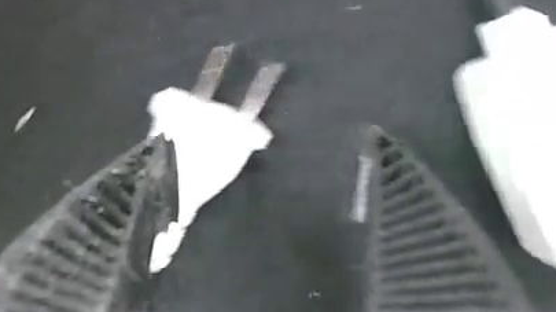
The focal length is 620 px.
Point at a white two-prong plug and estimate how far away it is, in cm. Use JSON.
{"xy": [213, 135], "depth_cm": 14.2}
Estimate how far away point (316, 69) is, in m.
0.143
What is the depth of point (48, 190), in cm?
14.1
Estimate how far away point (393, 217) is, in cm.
10.1
